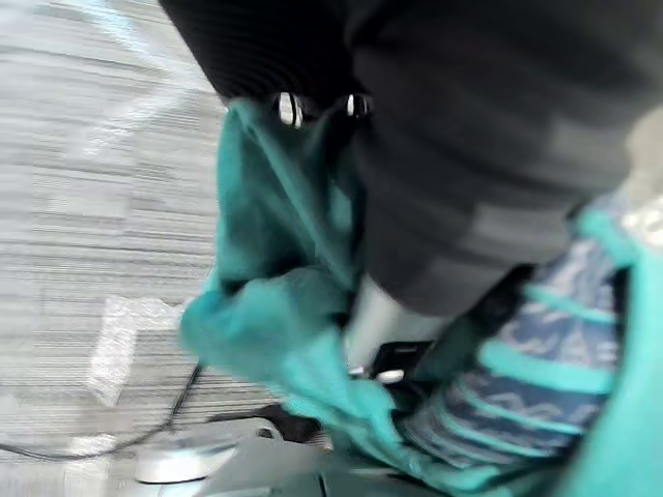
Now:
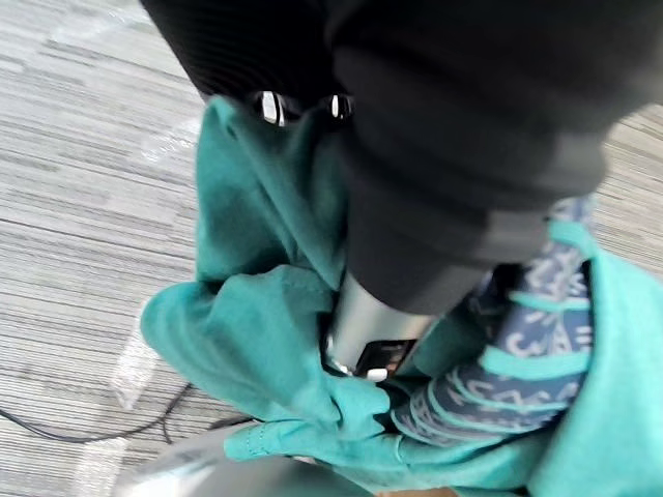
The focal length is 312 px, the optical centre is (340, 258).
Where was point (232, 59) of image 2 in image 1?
on the gripper
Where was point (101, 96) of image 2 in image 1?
[23, 91]
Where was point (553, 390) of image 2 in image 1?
moved
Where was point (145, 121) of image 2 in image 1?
[76, 112]
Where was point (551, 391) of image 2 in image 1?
moved
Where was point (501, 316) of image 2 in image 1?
on the gripper
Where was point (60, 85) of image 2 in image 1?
out of view
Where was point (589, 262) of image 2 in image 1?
on the gripper
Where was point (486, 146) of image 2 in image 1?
on the gripper
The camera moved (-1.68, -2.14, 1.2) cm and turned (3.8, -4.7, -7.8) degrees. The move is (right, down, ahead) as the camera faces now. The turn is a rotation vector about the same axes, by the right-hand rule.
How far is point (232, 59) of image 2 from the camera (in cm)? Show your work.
Same point in image 1: it moves with the camera, so can't triangulate
Estimated depth ≈ 7.5 cm
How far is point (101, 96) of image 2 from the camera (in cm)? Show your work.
Same point in image 1: (23, 91)
Lens distortion: small
Without the rotation = (23, 91) rotated by (-3.8, 4.7, 7.8) degrees = (101, 92)
Parallax in y = 92 − 96 = -4 px, too small to triangulate
Estimated depth ≈ 74.1 cm
